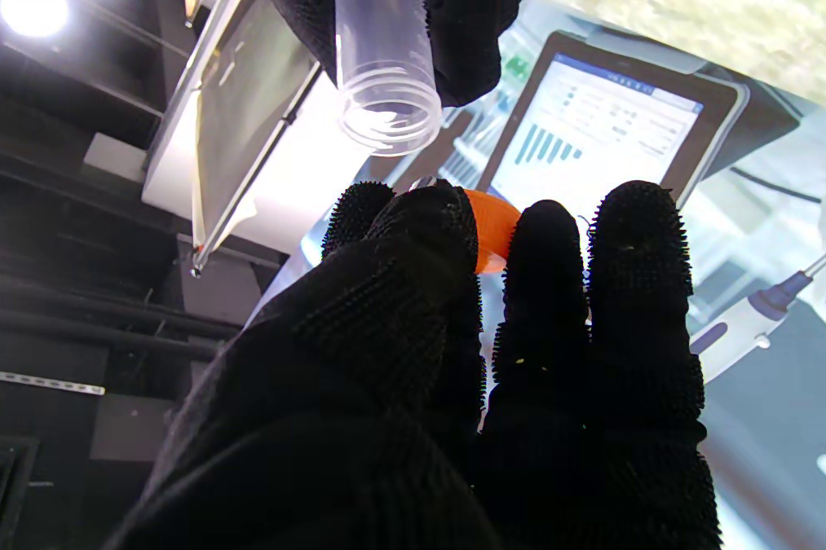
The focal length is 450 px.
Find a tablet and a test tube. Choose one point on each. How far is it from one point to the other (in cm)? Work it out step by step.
Tablet: pixel (616, 121), depth ≈ 73.0 cm
Test tube: pixel (388, 119), depth ≈ 11.6 cm
Offset across the image ≈ 40.9 cm
Depth offset = 73.0 - 11.6 = 61.4 cm
Total distance = √(offset across the image² + depth offset²) = √(40.9² + 61.4²) = 73.8 cm
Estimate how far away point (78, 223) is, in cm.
316.0
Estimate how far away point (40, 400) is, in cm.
206.7
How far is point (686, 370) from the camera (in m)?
0.103
